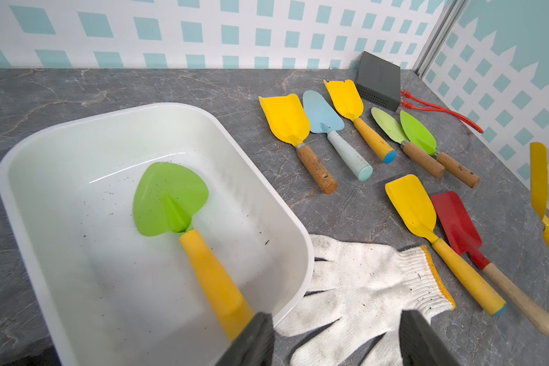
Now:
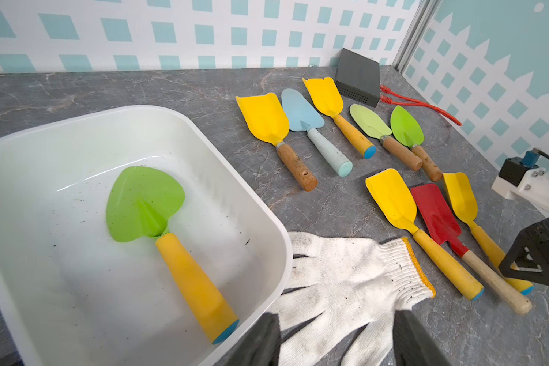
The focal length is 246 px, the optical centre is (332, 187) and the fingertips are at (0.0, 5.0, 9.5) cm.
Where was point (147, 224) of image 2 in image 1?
[171, 220]
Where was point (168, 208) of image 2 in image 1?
[192, 205]
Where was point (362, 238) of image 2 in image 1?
[381, 244]
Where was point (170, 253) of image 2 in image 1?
[193, 250]
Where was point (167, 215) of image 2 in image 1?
[191, 212]
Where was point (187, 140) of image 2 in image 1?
[212, 139]
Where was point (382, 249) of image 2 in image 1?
[401, 256]
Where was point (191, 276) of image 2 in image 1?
[213, 273]
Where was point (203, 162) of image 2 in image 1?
[227, 161]
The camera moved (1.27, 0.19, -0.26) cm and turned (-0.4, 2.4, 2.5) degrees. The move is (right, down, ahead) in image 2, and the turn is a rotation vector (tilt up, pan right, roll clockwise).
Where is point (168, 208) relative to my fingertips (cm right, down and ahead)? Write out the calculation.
Match in image 1: (192, 205)
Lens distortion: small
Without the rotation = (192, 205) rotated by (0.4, -2.4, -2.5) degrees = (179, 210)
Disparity in x = 179 - 168 = 11 px
Pixels from centre = 179 - 332 = -153 px
Depth = (focal length * move right - pixels from centre * move ahead) / disparity = (246 * 1.27 - (-153) * (-0.26)) / 11 = (312.42 - 39.78) / 11 = 272.64 / 11 = 24.8 cm
Right of the camera ~ -16.7 cm
Down from the camera ~ 2.0 cm
Offset = (right, down, depth) - fingertips = (-16.7, 2.0, 24.8) - (0.0, 5.0, 9.5) = (-16.7, -3.0, 15.3) cm
Between the fingers? no
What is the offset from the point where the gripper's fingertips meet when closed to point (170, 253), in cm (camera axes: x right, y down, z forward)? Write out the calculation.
Match in image 1: (193, 250)
Lens distortion: small
Without the rotation = (193, 250) rotated by (0.4, -2.4, -2.5) degrees = (182, 256)
Disparity in x = 182 - 170 = 12 px
Pixels from centre = 182 - 332 = -150 px
Depth = (focal length * move right - pixels from centre * move ahead) / disparity = (246 * 1.27 - (-150) * (-0.26)) / 12 = (312.42 - 39) / 12 = 273.42 / 12 = 22.8 cm
Right of the camera ~ -15.1 cm
Down from the camera ~ 5.8 cm
Offset = (right, down, depth) - fingertips = (-15.1, 5.8, 22.8) - (0.0, 5.0, 9.5) = (-15.1, 0.8, 13.3) cm
Between the fingers? no
